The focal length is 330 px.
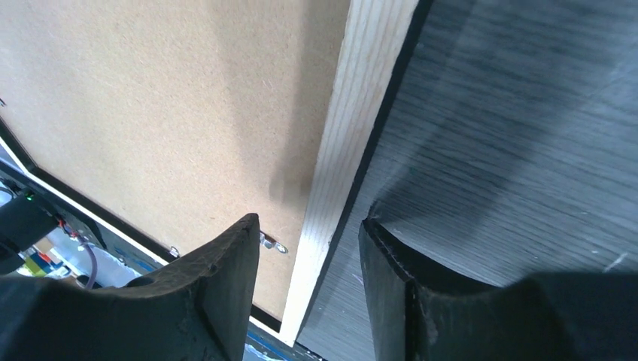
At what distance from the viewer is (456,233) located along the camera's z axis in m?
0.130

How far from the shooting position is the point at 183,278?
77 millimetres

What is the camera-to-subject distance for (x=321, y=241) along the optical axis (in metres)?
0.147

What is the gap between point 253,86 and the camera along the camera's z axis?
116 mm

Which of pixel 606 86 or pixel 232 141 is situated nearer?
pixel 606 86

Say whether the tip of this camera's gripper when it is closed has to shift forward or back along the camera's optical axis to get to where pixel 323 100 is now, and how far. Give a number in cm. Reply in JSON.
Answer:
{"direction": "back", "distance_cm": 4.4}

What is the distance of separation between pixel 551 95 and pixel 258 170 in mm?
109

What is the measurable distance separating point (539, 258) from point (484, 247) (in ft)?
0.060

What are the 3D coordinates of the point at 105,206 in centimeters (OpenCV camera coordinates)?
(-20.1, 2.1, 30.9)

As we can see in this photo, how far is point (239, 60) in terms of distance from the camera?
111 millimetres

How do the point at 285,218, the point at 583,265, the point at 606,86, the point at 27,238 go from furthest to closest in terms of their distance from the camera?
the point at 27,238, the point at 285,218, the point at 583,265, the point at 606,86

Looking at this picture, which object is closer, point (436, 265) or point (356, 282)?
point (436, 265)

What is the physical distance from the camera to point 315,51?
0.314ft

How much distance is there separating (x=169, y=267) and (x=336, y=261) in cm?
11.4

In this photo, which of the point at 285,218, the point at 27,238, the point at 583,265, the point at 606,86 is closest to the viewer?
the point at 606,86

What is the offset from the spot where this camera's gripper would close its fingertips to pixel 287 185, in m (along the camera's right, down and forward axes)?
(-0.009, -0.018, -0.005)

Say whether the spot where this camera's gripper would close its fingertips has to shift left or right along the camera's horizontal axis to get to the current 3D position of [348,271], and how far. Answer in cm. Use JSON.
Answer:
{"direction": "right", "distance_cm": 2.3}

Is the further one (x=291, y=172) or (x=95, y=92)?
(x=95, y=92)

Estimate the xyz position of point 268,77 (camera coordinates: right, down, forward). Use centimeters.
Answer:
(-1.6, -3.6, 11.0)

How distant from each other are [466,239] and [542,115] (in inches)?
2.30

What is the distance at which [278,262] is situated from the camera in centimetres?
20.3

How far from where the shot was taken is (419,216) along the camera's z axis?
133 millimetres

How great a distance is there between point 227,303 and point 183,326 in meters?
0.032

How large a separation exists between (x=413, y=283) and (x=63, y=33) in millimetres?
188

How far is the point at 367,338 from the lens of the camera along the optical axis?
23.9cm

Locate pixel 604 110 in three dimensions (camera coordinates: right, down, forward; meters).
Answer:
(0.071, -0.018, 0.079)

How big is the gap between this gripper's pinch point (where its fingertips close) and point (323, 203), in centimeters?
2.5
